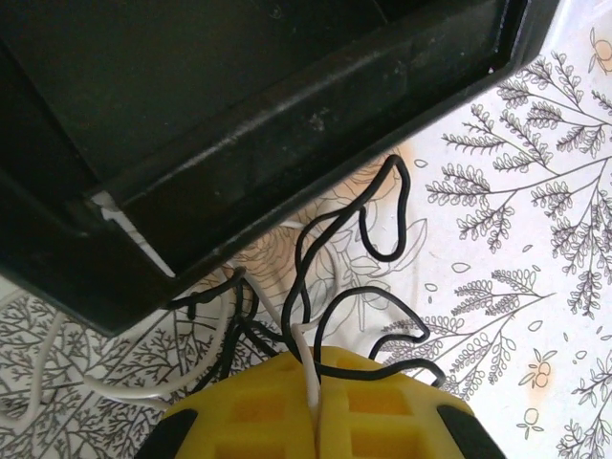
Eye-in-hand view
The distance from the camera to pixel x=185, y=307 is 98 mm.
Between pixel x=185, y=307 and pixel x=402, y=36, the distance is 81 mm.
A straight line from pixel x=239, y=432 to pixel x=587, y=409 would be 138 mm long.
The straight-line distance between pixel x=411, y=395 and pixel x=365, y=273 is 50 mm.
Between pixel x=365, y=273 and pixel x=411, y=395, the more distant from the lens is pixel x=365, y=273.
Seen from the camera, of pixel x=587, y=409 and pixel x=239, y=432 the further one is pixel x=587, y=409.
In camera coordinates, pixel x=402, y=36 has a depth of 69 mm.
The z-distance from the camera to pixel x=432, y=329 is 118 mm.
